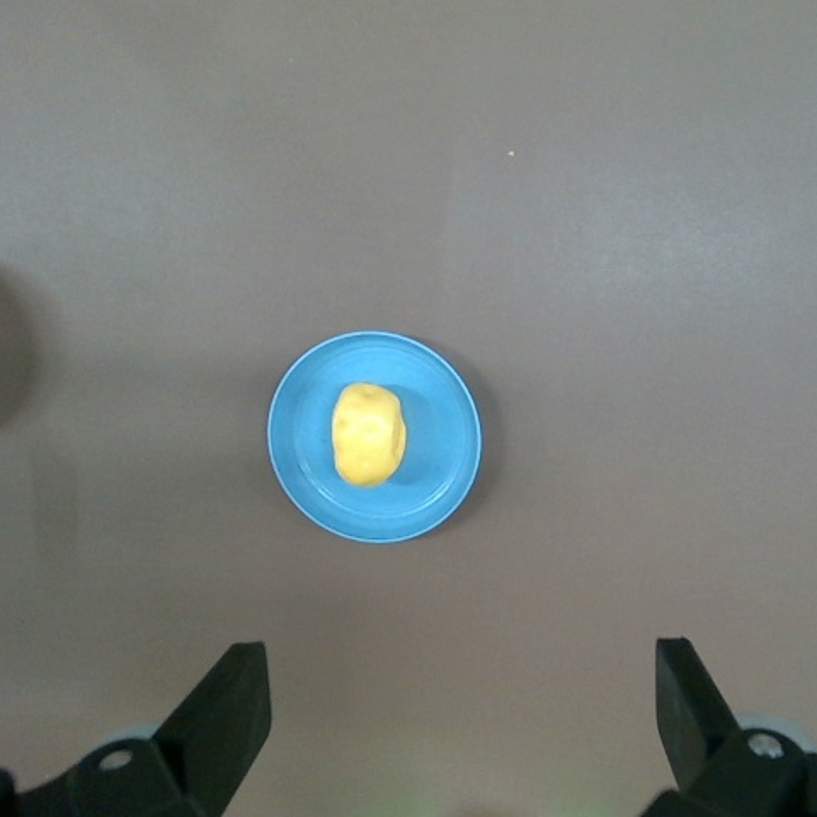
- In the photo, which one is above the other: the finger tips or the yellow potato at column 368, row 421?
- the yellow potato at column 368, row 421
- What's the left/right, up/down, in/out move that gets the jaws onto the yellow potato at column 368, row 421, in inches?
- 4.0 inches to the left / 0.2 inches up / 15.8 inches forward
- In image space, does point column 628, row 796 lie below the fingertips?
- yes
